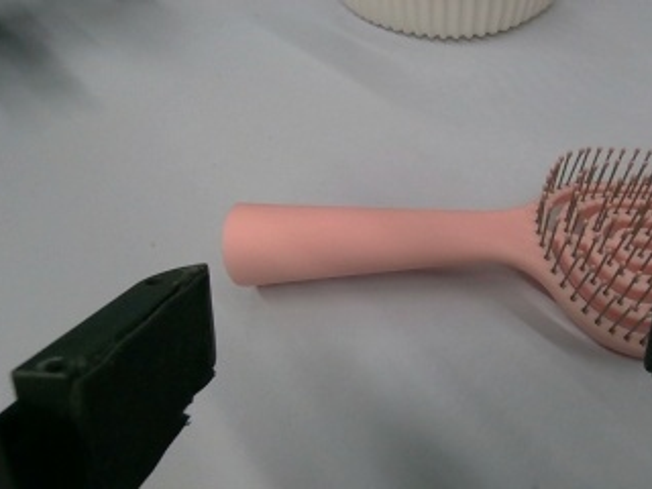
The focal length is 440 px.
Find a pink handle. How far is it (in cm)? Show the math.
Location: (290, 243)
Opposite edges: (225, 244), (528, 244)
Size in pixels = 528 - 225 = 303 px
True size ≈ 10.2 cm
Distance from the camera = focal length * true size / size in pixels = 440 * 10.2 / 303 = 14.8 cm
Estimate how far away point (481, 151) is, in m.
0.20
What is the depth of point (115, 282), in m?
0.18
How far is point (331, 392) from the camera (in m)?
0.14
